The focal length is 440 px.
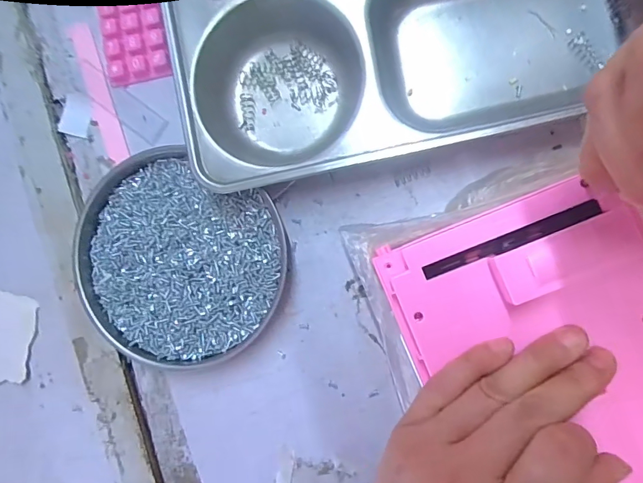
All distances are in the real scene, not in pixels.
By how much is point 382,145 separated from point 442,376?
4.90 inches

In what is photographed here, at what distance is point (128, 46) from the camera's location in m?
0.295

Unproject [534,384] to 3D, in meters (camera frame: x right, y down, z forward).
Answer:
(0.094, 0.063, 0.196)

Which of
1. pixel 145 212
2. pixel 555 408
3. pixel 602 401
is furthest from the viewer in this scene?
pixel 145 212

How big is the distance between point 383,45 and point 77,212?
0.740ft

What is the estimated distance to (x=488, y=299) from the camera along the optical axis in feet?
0.711

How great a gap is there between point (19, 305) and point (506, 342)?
32.0 cm

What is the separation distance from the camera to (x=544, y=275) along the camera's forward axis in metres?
0.198

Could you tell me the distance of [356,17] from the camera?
0.811 feet

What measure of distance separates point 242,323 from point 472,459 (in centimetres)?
15.8

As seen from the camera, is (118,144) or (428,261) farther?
(118,144)

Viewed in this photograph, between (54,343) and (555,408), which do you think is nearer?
(555,408)

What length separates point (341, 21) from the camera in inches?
9.77

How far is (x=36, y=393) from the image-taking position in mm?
313

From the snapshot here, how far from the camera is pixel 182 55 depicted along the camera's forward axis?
262mm

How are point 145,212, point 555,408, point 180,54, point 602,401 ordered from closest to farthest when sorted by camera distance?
point 555,408 → point 602,401 → point 180,54 → point 145,212

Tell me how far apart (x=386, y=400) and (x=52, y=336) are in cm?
23.2

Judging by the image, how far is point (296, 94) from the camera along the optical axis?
285mm

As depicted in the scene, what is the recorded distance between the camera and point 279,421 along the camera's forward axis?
11.63 inches

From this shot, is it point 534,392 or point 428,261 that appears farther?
point 428,261

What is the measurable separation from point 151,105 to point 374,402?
247 millimetres

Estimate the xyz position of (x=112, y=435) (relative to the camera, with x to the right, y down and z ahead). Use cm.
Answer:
(-14.2, 13.2, 30.1)

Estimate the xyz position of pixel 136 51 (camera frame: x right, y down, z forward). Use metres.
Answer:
(-0.124, -0.127, 0.295)
